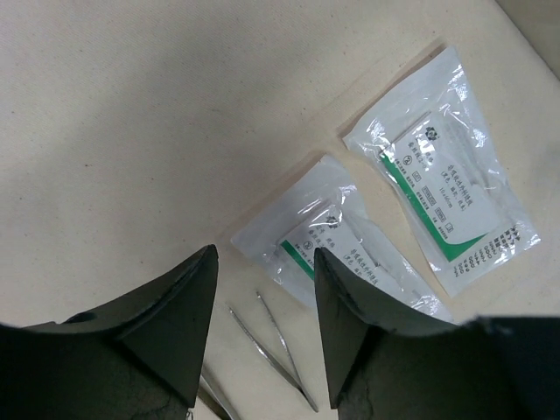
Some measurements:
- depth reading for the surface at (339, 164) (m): 0.160
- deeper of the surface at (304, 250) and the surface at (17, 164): surface at (304, 250)
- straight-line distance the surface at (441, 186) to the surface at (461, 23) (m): 0.074
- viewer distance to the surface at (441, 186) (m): 0.175
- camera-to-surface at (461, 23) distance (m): 0.146
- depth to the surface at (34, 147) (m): 0.132
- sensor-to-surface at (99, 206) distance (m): 0.146
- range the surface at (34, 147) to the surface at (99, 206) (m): 0.032
